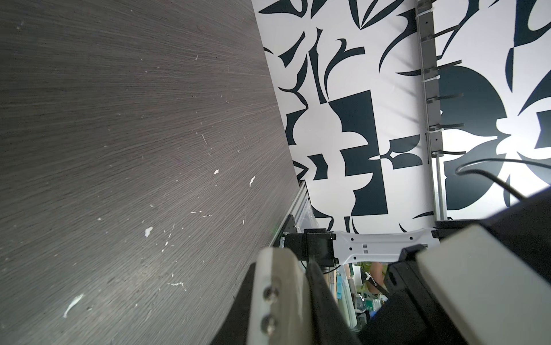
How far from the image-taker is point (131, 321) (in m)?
0.20

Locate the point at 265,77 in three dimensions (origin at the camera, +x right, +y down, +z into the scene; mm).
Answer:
(-53, -251, 594)

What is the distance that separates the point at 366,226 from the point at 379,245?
39.1 cm

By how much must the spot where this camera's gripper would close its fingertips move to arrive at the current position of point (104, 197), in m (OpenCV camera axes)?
(-0.177, -0.021, 0.099)

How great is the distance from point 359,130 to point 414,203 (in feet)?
1.01

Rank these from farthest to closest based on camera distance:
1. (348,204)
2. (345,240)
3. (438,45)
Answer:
1. (348,204)
2. (438,45)
3. (345,240)

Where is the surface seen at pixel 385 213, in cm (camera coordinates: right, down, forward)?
(38.2, 17.0, 71.6)

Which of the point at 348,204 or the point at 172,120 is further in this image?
the point at 348,204

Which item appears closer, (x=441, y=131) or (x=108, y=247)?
(x=108, y=247)

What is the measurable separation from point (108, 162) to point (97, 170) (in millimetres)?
12

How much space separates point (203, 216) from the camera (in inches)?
11.83

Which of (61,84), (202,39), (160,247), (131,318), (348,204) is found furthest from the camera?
(348,204)

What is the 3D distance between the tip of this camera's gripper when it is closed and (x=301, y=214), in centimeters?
60.1

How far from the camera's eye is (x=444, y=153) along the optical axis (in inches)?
22.09

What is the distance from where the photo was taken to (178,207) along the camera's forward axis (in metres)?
0.26

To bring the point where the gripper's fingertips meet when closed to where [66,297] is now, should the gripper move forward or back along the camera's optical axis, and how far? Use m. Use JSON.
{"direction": "forward", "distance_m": 0.067}

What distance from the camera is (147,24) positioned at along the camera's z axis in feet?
0.86

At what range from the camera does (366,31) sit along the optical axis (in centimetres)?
56.7

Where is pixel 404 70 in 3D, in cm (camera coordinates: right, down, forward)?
(35.7, -25.8, 56.7)

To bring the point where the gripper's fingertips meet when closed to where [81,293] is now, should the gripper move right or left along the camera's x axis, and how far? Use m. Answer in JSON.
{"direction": "left", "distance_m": 0.175}

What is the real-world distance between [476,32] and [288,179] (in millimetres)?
617

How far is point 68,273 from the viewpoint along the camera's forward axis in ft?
0.54

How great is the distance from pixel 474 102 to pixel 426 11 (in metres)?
0.27

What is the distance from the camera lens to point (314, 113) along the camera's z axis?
0.69 metres

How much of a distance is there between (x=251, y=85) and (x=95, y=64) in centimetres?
33.8

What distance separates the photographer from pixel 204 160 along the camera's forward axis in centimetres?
32.0

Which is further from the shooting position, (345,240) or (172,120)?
(345,240)
